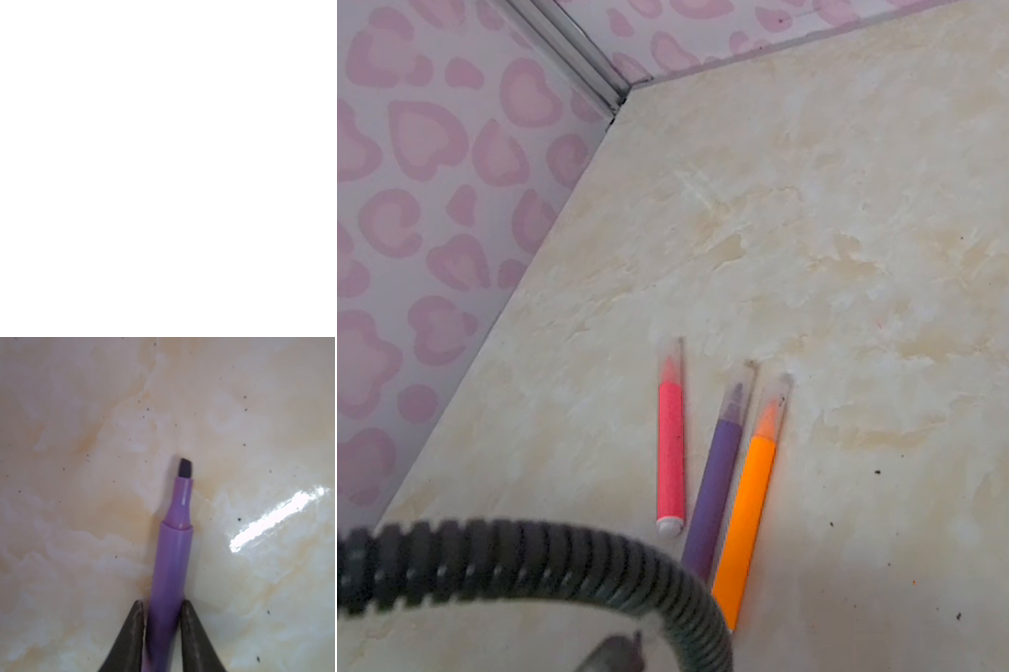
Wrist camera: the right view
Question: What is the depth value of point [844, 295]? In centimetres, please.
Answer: Looks like 44.2 cm.

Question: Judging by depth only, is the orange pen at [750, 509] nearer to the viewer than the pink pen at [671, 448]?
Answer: yes

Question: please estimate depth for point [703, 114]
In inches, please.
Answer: 27.1 in.

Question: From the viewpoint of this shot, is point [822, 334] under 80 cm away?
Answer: yes

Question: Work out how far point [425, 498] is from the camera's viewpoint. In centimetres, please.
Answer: Depth: 65.2 cm.

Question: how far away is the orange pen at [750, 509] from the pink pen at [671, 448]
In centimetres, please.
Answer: I'd say 8.2 cm.

